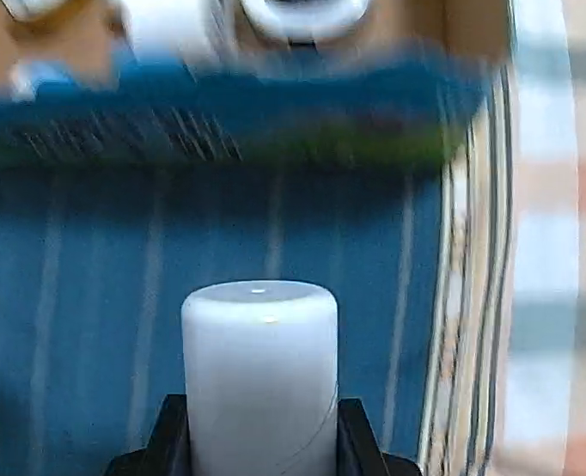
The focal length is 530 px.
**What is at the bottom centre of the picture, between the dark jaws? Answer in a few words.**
A white cylinder with rounded edges

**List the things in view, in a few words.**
White cylinder, black gripper fingers, open box with items inside, striped blue cloth, checked cloth

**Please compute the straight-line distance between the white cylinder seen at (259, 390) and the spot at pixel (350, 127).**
~15.6 cm

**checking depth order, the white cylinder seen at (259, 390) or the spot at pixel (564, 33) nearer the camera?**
The white cylinder seen at (259, 390)

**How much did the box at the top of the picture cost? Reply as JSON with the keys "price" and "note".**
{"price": null, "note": "The photo doesn't show what the box cost, so I can't tell."}

